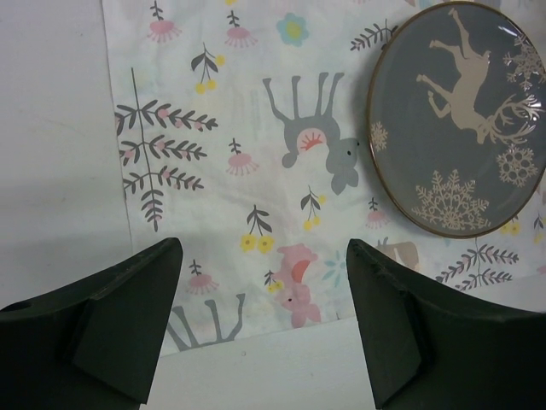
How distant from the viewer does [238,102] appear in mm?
259

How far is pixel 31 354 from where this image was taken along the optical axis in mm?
60

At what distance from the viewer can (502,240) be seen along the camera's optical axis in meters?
0.347

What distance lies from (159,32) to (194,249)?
0.534ft

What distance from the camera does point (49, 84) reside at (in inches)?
8.90

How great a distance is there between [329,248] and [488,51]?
24.1 centimetres

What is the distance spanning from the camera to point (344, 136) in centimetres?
28.4

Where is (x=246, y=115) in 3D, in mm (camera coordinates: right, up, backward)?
(-22, 73, -261)

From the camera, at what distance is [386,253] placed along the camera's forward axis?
1.017 ft

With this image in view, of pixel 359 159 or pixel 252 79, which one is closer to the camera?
pixel 252 79

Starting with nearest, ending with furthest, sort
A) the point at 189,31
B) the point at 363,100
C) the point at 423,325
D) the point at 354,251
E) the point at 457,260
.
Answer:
the point at 423,325, the point at 354,251, the point at 189,31, the point at 363,100, the point at 457,260

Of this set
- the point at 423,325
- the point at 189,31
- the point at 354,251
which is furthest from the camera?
the point at 189,31

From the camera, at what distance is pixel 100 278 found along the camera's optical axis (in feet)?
0.318

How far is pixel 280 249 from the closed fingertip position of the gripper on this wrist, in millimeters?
129

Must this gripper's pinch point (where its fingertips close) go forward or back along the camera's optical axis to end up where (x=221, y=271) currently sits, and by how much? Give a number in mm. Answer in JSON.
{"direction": "forward", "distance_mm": 117}

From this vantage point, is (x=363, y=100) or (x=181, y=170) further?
(x=363, y=100)

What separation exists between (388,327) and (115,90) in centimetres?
23.6

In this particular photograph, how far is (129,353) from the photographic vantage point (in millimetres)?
99

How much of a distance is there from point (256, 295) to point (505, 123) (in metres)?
0.294

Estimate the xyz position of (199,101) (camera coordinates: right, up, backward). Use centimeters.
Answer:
(-5.8, 8.2, -25.2)

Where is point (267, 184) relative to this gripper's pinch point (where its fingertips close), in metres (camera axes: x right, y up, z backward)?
(-0.001, 0.037, -0.119)

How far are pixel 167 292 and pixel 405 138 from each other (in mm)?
248

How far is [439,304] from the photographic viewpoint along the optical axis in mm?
75

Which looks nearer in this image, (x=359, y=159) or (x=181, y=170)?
(x=181, y=170)

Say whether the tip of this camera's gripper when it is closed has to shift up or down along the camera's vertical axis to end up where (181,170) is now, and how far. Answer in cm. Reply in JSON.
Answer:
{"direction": "up", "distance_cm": 4.6}

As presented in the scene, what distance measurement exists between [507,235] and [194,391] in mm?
342

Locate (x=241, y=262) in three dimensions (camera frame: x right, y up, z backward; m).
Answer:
(-0.027, -0.043, -0.270)
